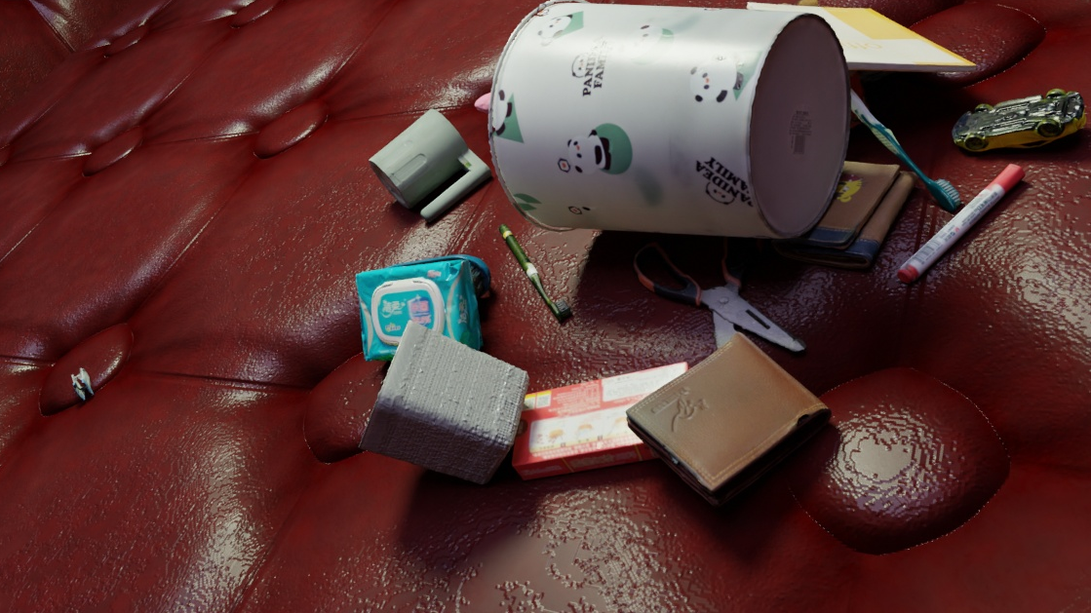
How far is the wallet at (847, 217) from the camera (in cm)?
79.3
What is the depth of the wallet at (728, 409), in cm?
66.8
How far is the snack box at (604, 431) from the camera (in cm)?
73.6
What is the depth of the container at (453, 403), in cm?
74.8
